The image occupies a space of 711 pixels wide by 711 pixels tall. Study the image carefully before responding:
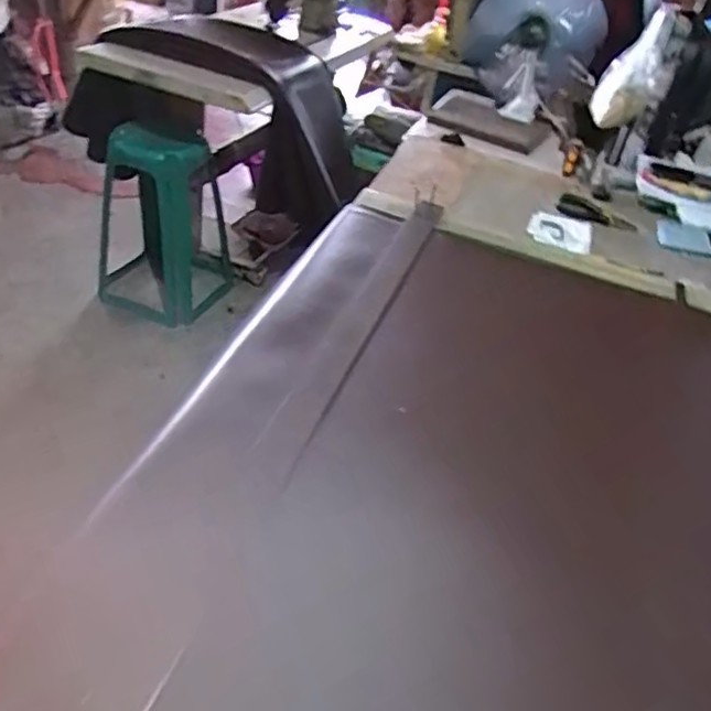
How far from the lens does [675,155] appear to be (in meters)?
1.636

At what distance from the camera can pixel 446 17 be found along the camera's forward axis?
255.9 centimetres

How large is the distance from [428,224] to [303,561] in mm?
687

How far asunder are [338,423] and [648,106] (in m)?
1.381

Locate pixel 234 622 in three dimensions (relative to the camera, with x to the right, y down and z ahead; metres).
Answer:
(-0.117, 0.257, 0.647)

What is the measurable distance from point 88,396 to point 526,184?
1.311 m

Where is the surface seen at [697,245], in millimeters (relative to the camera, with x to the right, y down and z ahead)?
(653, -211, 1270)

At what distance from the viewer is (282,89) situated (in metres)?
1.944

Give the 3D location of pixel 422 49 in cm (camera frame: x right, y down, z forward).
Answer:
(26.7, -121.5, 264.3)

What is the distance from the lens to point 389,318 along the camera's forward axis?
91.7 centimetres

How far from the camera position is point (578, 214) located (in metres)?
1.301

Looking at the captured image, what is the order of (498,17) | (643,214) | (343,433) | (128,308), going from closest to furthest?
(343,433)
(643,214)
(498,17)
(128,308)

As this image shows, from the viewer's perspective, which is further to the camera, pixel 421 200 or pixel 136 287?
pixel 136 287

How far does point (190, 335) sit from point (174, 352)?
95 mm

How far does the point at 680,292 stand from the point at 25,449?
1588mm

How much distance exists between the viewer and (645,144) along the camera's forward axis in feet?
5.677

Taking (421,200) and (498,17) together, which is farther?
(498,17)

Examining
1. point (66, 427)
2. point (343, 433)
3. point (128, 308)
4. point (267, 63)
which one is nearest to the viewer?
point (343, 433)

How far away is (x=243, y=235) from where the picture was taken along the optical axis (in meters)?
2.524

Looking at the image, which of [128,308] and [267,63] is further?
[128,308]

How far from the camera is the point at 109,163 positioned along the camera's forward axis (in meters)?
1.940

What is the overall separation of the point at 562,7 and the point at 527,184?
49.8 cm

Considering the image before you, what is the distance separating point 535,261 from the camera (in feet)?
3.609
